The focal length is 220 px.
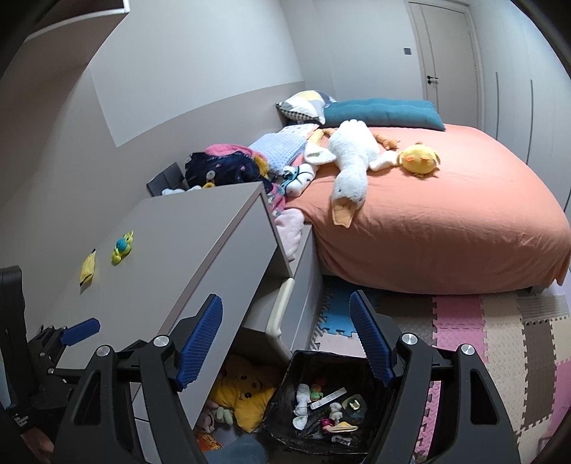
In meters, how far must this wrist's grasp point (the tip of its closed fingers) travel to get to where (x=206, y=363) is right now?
0.283

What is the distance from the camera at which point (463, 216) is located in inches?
24.84

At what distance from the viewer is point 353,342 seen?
2.802 feet

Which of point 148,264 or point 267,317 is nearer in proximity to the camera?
point 148,264

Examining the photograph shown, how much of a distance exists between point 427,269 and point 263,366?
2.549 feet

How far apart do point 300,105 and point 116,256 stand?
69.75 inches

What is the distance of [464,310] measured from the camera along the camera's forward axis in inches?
29.36

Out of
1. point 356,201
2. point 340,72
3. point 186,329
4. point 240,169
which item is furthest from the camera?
point 340,72

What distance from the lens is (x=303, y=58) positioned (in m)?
2.050

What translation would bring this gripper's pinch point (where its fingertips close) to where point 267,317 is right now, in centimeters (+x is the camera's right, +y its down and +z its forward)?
(-5.2, 17.5, 44.4)

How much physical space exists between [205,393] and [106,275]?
321 mm

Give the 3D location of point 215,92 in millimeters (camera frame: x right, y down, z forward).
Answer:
(-375, -786, 932)

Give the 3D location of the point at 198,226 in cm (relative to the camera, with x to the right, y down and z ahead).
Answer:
(-16.4, -2.5, 38.8)

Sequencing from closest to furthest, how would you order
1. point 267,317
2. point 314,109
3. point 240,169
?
point 267,317
point 240,169
point 314,109

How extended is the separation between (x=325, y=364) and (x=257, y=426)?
0.375m

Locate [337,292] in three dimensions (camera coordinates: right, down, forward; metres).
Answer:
(0.260, 0.261, 1.061)

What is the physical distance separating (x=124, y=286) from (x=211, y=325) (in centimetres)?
32.6

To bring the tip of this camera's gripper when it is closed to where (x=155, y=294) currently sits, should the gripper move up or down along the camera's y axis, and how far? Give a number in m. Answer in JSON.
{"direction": "down", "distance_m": 0.044}

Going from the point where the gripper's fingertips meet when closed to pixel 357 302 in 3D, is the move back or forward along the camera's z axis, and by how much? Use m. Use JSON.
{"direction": "back", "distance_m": 0.022}

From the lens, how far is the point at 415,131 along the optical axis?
52.74 inches

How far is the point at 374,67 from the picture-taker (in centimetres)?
189.9

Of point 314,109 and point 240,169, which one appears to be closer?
point 240,169

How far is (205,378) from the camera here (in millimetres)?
302

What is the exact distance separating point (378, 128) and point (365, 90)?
4.081 feet

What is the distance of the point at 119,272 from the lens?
1.131 feet

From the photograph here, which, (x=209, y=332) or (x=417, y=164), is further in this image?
(x=417, y=164)

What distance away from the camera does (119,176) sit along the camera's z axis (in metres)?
0.547
